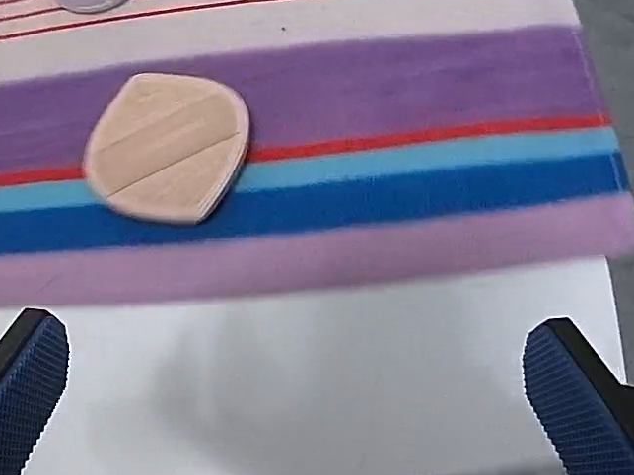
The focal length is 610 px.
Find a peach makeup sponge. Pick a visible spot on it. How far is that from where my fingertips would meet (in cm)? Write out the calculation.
Where the fingertips would meet: pixel (297, 320), depth ≈ 12.9 cm
Peach makeup sponge: pixel (169, 147), depth ≈ 24.1 cm
Forward = object depth - fingertip depth = 24.1 - 12.9 = 11.2 cm
Right of the fingertips ≈ -5.1 cm
Down from the fingertips ≈ -3.9 cm
Total distance = √(forward² + right² + down²) = √(11.2² + (-5.1)² + (-3.9)²) = 12.9 cm
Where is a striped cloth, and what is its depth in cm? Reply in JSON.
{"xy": [388, 83], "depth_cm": 26.3}
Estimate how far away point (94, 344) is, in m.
0.227
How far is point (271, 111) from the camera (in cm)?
26.1
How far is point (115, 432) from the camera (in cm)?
21.4
